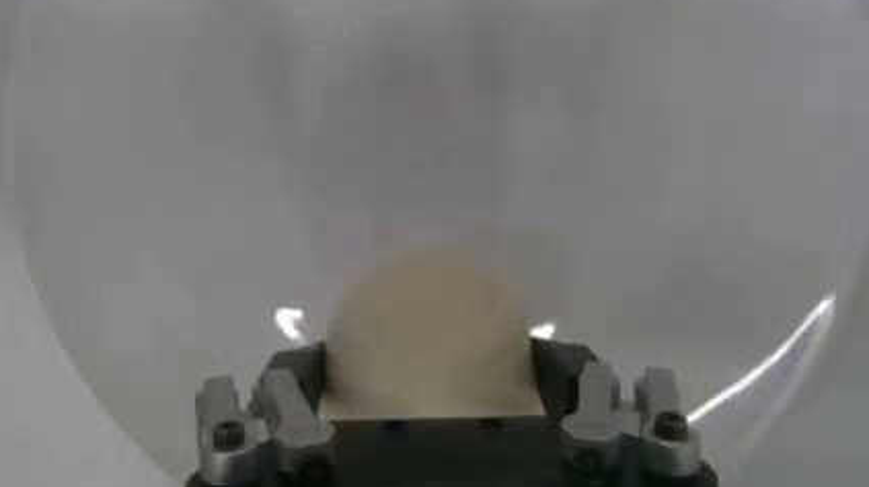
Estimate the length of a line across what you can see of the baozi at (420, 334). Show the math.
Physical size ≈ 6.8 cm
Edge pixels: (327, 334), (529, 334)
Apparent size = 529 − 327 = 202 px
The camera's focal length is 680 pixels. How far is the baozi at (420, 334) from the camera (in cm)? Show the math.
Depth = focal length × physical size / apparent size = 680 × 6.8 / 202 = 22.9 cm
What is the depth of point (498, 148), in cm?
26.8
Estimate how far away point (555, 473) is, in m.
0.147
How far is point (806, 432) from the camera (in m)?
0.277
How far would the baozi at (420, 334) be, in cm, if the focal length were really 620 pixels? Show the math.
Depth = focal length × physical size / apparent size = 620 × 6.8 / 202 = 20.9 cm
